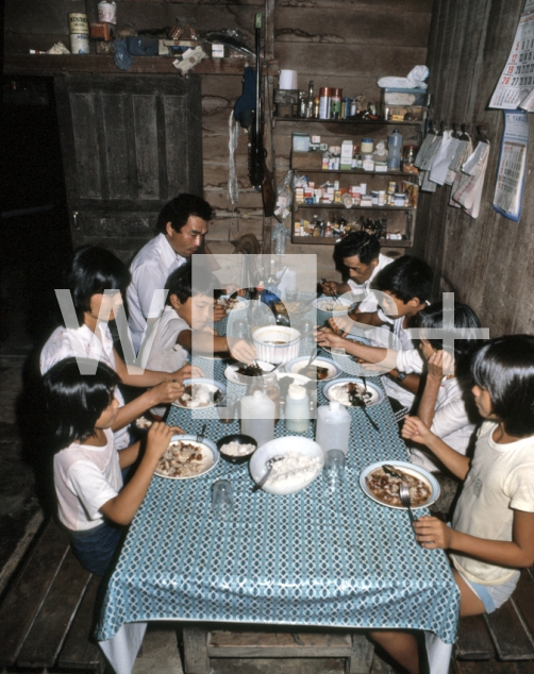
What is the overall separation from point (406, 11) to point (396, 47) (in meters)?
0.35

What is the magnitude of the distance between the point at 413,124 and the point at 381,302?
247cm

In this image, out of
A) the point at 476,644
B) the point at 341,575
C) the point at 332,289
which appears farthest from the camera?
the point at 332,289

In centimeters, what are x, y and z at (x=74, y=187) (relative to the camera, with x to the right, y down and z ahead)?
(-232, -180, 570)

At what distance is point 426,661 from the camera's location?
2102 mm

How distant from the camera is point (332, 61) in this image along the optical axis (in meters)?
5.37

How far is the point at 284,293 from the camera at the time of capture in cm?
471

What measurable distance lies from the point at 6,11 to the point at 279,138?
325 centimetres

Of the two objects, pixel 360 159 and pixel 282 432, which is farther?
pixel 360 159

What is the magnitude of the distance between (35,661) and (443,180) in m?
4.64

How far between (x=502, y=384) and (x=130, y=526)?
168 cm

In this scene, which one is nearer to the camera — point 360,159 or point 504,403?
point 504,403

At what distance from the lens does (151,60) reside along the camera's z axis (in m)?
5.14

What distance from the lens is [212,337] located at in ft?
11.3

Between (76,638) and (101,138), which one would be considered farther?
(101,138)

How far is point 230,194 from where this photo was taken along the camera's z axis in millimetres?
5844

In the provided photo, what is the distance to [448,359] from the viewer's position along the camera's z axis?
2.75 meters

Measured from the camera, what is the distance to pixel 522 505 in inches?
75.0

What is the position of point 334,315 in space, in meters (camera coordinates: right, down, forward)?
(0.62, -0.20, 4.35)

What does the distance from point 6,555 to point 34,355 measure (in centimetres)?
333

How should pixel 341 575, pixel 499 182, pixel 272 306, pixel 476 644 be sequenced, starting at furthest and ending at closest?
1. pixel 272 306
2. pixel 499 182
3. pixel 476 644
4. pixel 341 575

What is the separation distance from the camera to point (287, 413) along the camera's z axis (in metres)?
2.59

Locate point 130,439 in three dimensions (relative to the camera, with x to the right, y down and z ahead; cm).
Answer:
(-100, 75, 346)
